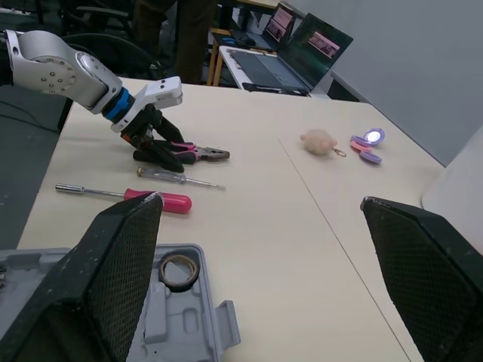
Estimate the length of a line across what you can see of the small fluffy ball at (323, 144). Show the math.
Actual size ≈ 4.8 cm
Edges: (323, 130), (323, 155)
Apparent size = 155 - 130 = 25 px
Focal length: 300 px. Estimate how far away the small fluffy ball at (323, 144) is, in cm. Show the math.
Depth = focal length × actual size / apparent size = 300 × 4.8 / 25 = 57.6 cm
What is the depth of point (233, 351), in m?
0.272
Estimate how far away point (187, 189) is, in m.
0.429
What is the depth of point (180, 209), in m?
0.375
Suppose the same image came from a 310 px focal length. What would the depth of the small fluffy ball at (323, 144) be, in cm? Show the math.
Depth = focal length × actual size / apparent size = 310 × 4.8 / 25 = 59.5 cm
